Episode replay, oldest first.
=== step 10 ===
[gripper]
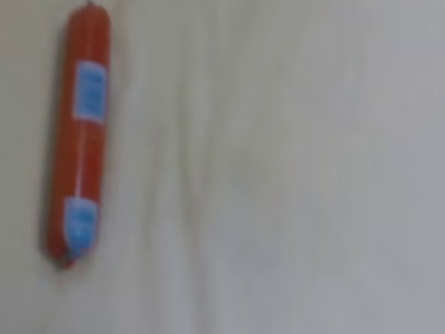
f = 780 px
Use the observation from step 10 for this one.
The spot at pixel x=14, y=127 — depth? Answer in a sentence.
The spot at pixel x=14, y=127 has a depth from the camera of 44.9 cm.

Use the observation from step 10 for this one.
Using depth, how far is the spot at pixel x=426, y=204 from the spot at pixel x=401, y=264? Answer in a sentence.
The distance from the spot at pixel x=426, y=204 to the spot at pixel x=401, y=264 is 3.8 cm.

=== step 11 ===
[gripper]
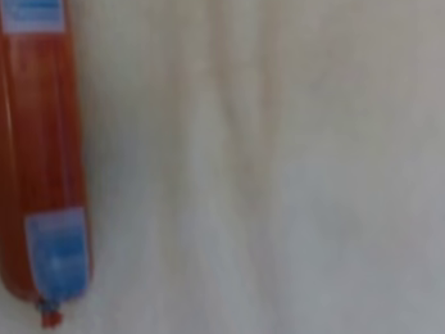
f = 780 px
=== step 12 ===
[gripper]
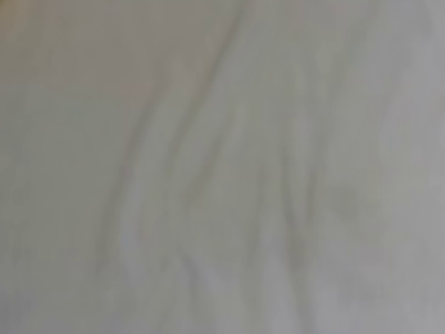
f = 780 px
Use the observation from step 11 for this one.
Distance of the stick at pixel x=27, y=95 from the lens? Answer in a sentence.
The picture puts the stick at pixel x=27, y=95 at a depth of 21.5 cm.

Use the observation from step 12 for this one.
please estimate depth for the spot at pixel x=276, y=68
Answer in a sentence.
The z-distance from the camera to the spot at pixel x=276, y=68 is 49.9 cm.

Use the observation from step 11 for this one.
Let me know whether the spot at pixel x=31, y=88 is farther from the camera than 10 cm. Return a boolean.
True

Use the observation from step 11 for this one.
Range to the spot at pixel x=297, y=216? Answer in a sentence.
The range from the camera to the spot at pixel x=297, y=216 is 24.4 cm.

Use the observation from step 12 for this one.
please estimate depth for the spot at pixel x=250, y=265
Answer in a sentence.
From the lens, the spot at pixel x=250, y=265 is about 41.9 cm away.

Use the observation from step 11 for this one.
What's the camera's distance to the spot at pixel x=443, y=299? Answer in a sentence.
The spot at pixel x=443, y=299 is at a depth of 24.8 cm.

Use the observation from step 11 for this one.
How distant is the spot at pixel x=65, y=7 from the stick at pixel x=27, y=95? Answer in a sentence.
From the stick at pixel x=27, y=95 to the spot at pixel x=65, y=7 it is 2.8 cm.

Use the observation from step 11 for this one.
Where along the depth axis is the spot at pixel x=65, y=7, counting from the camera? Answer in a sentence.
In camera coordinates, the spot at pixel x=65, y=7 has a depth of 22.2 cm.

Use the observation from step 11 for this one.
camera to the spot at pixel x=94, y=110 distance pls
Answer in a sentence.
The distance from the camera to the spot at pixel x=94, y=110 comes out to 23.9 cm.

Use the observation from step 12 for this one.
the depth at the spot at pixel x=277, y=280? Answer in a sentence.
The depth of the spot at pixel x=277, y=280 is 41.2 cm.

